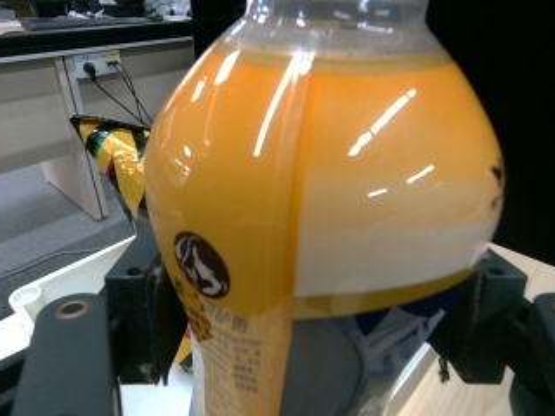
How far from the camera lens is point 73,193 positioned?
1.737 meters

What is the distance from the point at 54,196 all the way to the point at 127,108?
0.794m

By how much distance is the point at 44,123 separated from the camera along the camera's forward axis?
128.9 cm

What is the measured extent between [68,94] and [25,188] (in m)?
1.009

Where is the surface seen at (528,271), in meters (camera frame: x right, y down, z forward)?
(0.248, 0.063, 0.378)

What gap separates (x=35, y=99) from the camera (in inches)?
49.02

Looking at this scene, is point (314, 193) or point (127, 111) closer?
point (314, 193)

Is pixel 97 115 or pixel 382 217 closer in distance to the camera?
pixel 382 217

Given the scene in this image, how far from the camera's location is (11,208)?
182.0 centimetres

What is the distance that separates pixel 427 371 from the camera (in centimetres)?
29.1

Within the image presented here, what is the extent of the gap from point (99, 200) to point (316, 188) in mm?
1672

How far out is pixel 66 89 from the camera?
4.213 feet

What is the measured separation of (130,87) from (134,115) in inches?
4.31

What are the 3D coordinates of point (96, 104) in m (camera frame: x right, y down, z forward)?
(-0.677, -0.385, 1.380)

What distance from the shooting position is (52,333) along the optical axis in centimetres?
6.0

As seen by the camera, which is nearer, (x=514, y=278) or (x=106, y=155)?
(x=514, y=278)

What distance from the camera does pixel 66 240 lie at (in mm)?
1563

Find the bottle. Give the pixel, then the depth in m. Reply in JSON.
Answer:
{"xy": [314, 174], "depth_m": 0.051}
